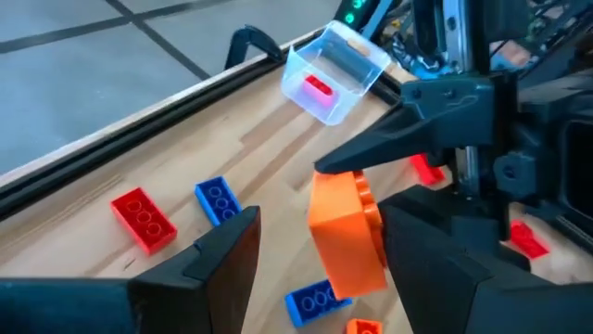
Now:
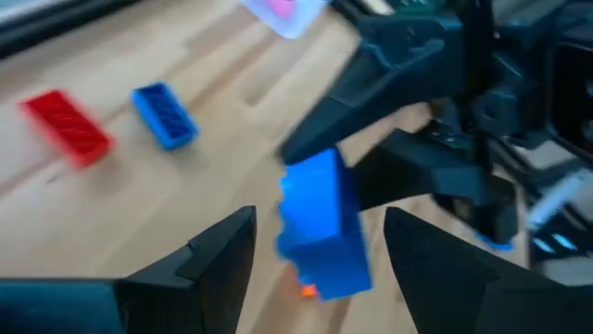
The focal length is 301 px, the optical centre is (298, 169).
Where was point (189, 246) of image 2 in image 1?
on the gripper
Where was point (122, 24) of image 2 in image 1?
[191, 127]
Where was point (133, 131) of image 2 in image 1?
[193, 219]
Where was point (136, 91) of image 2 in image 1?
[198, 185]
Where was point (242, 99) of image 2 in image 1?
[287, 185]
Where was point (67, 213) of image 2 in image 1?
hidden
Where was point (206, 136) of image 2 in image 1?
hidden
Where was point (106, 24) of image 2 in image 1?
[179, 129]
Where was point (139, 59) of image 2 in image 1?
[202, 156]
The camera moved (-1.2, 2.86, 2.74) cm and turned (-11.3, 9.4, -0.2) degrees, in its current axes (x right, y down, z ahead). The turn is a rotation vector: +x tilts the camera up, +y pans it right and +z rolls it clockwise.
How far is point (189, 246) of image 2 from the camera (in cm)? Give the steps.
Match in image 1: it moves with the camera, so can't triangulate
Estimated depth: about 7.2 cm
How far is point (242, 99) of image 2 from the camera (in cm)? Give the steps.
Match in image 1: (287, 185)
Lens distortion: small
Corrected for the turn = (287, 185) rotated by (11.3, -9.4, 0.2) degrees = (236, 125)
Parallax in y = 125 - 99 = 26 px
Pixels from centre = 125 - 169 = -44 px
Depth = (focal length * move down - pixels from centre * move ahead) / parallax = (301 * 2.86 - (-44) * 2.74) / 26 = (860.86 - (-120.56)) / 26 = 981.42 / 26 = 37.7 cm
